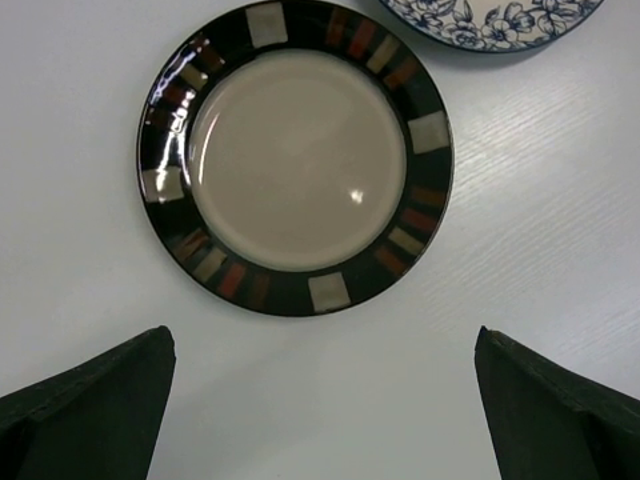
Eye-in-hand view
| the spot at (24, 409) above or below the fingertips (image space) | below |
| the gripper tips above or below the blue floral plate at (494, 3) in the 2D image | below |
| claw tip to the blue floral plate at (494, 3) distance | 0.351 m |
